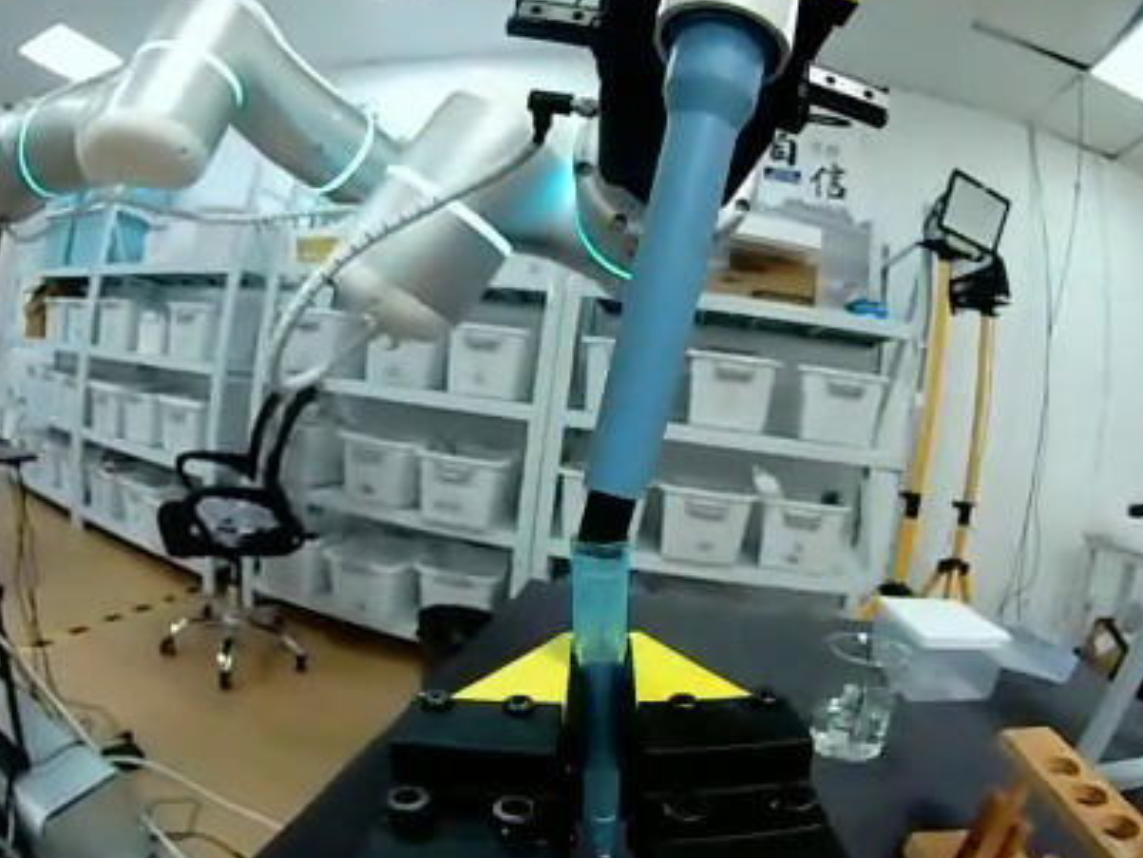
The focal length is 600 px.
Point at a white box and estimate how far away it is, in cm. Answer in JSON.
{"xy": [728, 394], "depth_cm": 183.3}
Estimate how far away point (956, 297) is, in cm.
193.7
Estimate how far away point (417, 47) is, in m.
2.486
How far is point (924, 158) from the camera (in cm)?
222.1
